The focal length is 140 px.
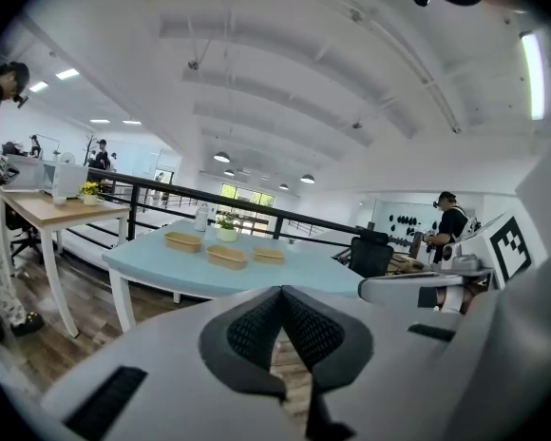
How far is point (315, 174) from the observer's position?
20.076ft

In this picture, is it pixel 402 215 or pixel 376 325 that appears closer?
pixel 376 325

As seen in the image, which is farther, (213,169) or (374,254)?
(213,169)

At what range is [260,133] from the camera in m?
4.501

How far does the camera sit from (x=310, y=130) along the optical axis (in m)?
3.934

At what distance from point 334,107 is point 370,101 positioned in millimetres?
937

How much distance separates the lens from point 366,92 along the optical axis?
1948 mm

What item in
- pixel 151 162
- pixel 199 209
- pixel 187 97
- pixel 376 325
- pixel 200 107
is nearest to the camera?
pixel 376 325

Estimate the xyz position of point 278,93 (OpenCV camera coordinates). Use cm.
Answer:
(6.4, -312.9, 282.7)

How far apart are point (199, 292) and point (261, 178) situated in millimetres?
6590

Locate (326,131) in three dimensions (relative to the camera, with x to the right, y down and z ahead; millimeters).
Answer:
(1544, -2715, 3800)

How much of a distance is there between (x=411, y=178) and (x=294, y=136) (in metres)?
3.842

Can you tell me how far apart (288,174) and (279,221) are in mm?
5553

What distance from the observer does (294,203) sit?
6.605m

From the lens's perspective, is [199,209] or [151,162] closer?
[199,209]

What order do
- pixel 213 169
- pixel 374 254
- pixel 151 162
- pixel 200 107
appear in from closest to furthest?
pixel 374 254
pixel 200 107
pixel 151 162
pixel 213 169

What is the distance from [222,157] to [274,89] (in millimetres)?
2483

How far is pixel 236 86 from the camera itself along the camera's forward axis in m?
2.680

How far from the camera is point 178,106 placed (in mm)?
2860

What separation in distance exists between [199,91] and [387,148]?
568.2cm

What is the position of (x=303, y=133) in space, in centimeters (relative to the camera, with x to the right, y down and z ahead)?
(89.5, -280.7, 413.6)

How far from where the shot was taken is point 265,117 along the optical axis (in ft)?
12.232

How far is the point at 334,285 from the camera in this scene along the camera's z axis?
23.32 inches
